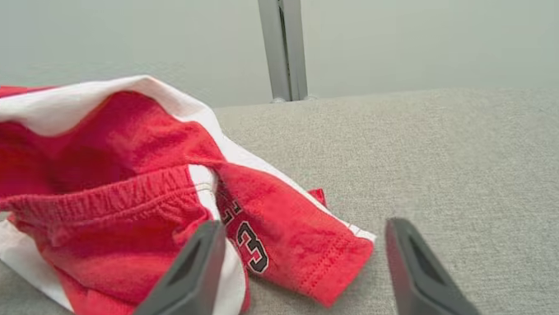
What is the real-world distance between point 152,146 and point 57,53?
0.74 meters

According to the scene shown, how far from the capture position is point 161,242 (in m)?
0.21

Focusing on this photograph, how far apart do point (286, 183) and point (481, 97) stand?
0.31 m

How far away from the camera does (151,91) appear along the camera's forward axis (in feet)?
0.71

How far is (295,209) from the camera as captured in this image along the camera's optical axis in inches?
8.34

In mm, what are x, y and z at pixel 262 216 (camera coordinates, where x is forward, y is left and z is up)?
(214, 9, -31)

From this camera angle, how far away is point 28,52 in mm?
835

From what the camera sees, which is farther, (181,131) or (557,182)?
(557,182)

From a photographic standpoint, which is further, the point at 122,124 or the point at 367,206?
the point at 367,206

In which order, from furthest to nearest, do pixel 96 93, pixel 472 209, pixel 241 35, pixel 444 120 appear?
pixel 241 35 → pixel 444 120 → pixel 472 209 → pixel 96 93

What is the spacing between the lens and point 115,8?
30.93 inches

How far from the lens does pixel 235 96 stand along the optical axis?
85.5cm

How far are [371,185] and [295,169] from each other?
0.205 ft

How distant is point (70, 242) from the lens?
21.8cm

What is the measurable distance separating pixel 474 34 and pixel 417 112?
0.44 m

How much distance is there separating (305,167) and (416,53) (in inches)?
21.54

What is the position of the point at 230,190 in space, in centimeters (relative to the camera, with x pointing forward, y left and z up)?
(22.0, 2.6, -1.8)

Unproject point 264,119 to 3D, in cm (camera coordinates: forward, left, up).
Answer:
(43.4, 1.5, 3.8)

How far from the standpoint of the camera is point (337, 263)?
0.670 feet

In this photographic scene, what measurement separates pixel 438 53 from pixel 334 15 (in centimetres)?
20.7

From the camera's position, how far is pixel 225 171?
0.22 metres

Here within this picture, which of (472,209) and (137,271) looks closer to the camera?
(137,271)

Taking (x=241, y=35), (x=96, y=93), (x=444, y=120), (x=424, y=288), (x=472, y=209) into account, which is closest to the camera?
(x=424, y=288)
